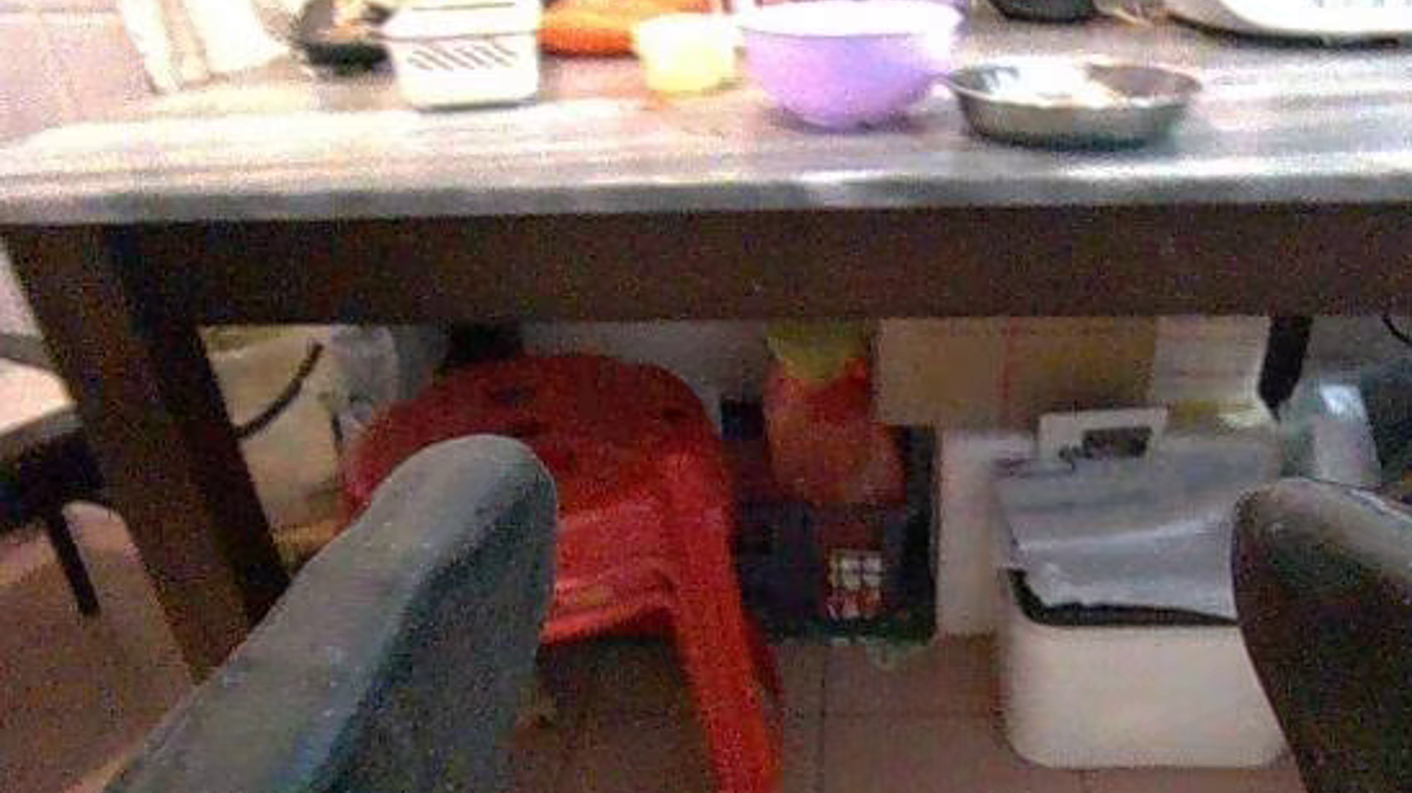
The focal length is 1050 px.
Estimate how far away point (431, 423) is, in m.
0.872
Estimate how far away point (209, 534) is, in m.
0.735
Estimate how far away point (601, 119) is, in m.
0.719
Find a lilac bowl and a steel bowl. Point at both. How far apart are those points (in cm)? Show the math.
Lilac bowl: at (861, 78), depth ≈ 62.5 cm
Steel bowl: at (1078, 119), depth ≈ 58.1 cm
Gap across the image ≈ 12.5 cm
Depth gap = 62.5 - 58.1 = 4.4 cm
Distance = √(gap across the image² + depth gap²) = √(12.5² + 4.4²) = 13.3 cm
